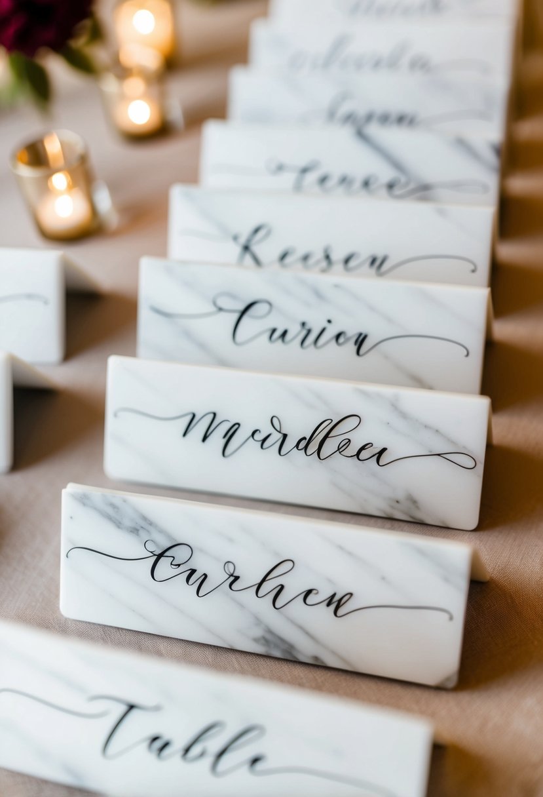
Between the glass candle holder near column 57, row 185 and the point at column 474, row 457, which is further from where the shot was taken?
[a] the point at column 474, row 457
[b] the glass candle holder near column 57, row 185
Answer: b
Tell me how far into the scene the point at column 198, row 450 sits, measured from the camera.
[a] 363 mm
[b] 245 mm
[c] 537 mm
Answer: c
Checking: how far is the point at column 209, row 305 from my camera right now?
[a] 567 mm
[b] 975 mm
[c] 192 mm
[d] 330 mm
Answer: a
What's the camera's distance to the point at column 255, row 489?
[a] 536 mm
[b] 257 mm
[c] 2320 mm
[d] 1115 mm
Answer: a
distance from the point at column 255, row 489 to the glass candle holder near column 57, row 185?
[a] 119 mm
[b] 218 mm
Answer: b
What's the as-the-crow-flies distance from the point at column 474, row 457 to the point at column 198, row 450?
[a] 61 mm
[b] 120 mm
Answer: b
